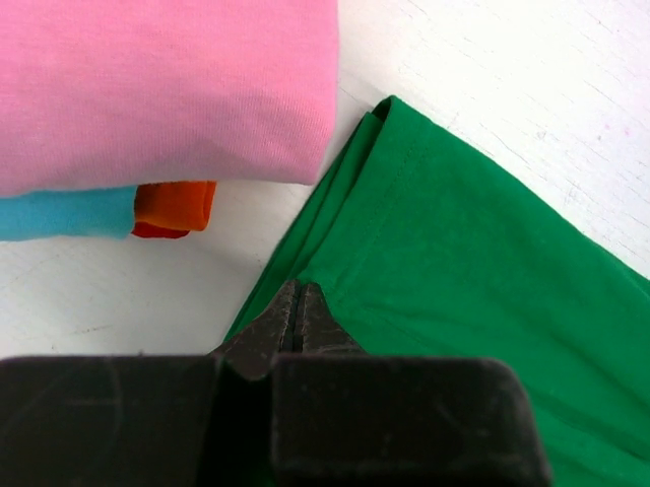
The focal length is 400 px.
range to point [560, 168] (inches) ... 7.8
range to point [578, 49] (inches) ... 7.9
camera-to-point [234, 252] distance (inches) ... 7.1
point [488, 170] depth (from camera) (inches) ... 7.2
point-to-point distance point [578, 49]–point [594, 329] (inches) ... 5.6
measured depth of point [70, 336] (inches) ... 6.7
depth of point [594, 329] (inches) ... 7.3
